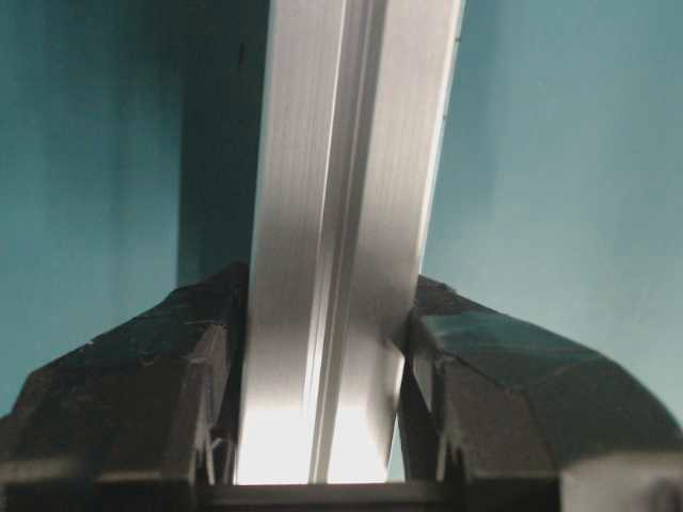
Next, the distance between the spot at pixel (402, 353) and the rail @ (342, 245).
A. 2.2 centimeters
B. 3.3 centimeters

A

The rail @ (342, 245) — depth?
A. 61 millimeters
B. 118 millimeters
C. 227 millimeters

B

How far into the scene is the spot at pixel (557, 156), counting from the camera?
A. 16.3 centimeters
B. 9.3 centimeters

A

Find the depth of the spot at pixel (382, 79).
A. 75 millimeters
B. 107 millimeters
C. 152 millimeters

B

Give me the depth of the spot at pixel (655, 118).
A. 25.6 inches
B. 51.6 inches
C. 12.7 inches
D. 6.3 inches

D

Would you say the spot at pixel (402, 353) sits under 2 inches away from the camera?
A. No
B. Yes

A

